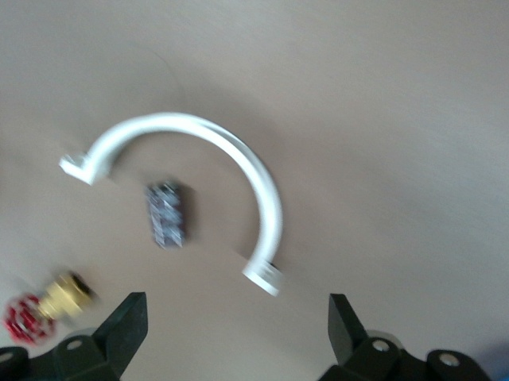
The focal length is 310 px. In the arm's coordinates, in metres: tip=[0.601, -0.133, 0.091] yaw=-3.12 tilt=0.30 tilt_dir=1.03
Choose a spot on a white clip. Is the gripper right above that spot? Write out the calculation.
White clip: at (238, 158)
Where the gripper would land: (259, 241)
Offset right in the image ~ -0.014 m
Offset up in the image ~ 0.064 m
Image right, in the arm's axes = (cos(yaw), sin(yaw)) = (cos(-3.12), sin(-3.12)) = (-1.000, -0.022)
Image up, in the arm's axes = (-sin(yaw), cos(yaw)) = (0.022, -1.000)
Move = offset right * image right + offset up * image up = -0.014 * (-1.000, -0.022) + 0.064 * (0.022, -1.000) = (0.015, -0.064) m
New position = tip + move = (0.601, -0.133) + (0.015, -0.064) = (0.616, -0.197) m
Distance to move = sqrt(0.015**2 + (-0.064)**2) = 0.066 m
Lined up (within 0.02 m)? 0.066 >= 0.02, so no
